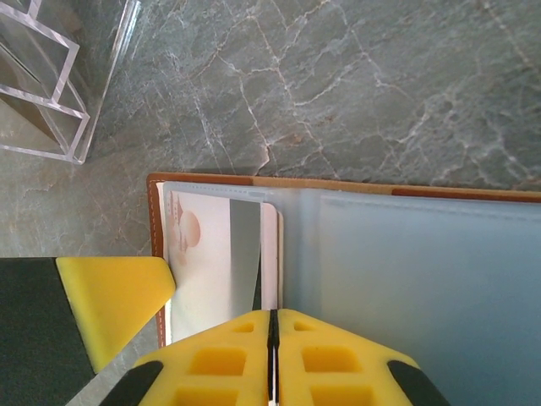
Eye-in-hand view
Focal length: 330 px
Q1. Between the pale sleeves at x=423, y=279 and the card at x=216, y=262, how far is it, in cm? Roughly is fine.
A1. 6

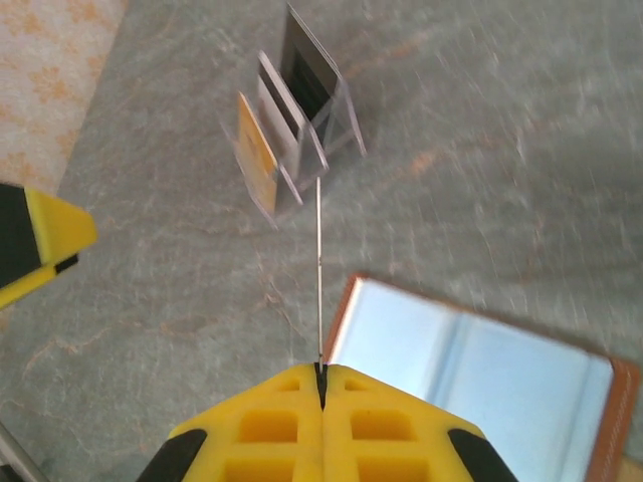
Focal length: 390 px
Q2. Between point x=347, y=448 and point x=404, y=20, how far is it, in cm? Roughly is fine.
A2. 33

